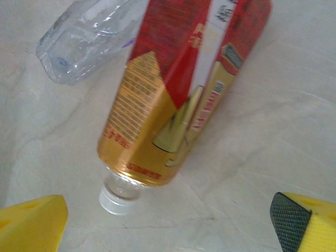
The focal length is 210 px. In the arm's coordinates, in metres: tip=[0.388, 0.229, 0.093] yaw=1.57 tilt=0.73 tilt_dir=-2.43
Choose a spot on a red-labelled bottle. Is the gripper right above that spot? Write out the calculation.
Red-labelled bottle: pixel (178, 105)
Going straight down, the gripper lands at: (220, 177)
Offset right in the image ≈ -0.005 m
Offset up in the image ≈ 0.048 m
Image right, in the arm's axes = (cos(yaw), sin(yaw)) = (cos(1.57), sin(1.57)) = (0.001, 1.000)
Image up, in the arm's axes = (-sin(yaw), cos(yaw)) = (-1.000, 0.001)
Move = offset right × image right + offset up × image up = -0.005 × (0.001, 1.000) + 0.048 × (-1.000, 0.001) = (-0.048, -0.005) m
Goal = tip + move = (0.388, 0.229) + (-0.048, -0.005) = (0.340, 0.224) m
Length of the move = √((-0.048)² + (-0.005)²) = 0.048 m
Lined up (within 0.02 m)? 0.048 ≥ 0.02, so no
